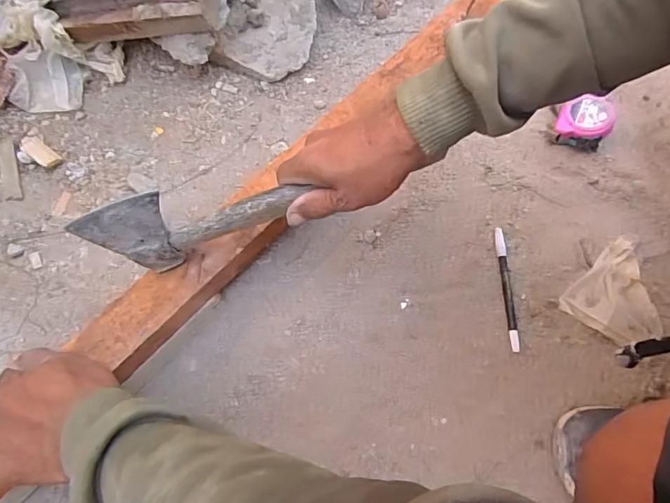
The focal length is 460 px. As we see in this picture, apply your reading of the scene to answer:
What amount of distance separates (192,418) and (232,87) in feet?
1.46

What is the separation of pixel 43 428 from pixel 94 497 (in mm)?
109

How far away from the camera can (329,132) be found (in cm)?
39.5

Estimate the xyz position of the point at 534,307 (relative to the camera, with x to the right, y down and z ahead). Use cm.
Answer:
(22.7, 6.4, 52.8)

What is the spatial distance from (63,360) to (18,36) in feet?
1.45

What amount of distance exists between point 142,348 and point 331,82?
1.358ft

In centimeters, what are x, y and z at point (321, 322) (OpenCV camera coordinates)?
(-1.5, 7.8, 51.4)

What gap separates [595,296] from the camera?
0.53 metres

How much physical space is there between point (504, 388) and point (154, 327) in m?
0.37

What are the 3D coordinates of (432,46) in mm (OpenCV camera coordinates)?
(123, -258, 582)

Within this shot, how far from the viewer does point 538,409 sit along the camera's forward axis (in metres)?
0.50

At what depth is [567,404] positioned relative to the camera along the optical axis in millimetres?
502

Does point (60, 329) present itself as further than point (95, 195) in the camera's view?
No

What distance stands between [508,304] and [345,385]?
0.20 metres

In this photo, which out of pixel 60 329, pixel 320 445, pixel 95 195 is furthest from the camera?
pixel 95 195

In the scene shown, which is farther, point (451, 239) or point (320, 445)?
point (451, 239)

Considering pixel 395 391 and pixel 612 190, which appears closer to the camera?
pixel 395 391

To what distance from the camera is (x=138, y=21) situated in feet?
1.81

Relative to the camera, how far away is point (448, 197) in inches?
22.61

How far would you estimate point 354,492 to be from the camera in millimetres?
211

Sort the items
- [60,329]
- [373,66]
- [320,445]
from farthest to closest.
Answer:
[373,66] > [60,329] > [320,445]

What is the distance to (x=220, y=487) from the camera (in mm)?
239

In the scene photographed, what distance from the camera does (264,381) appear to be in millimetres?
489
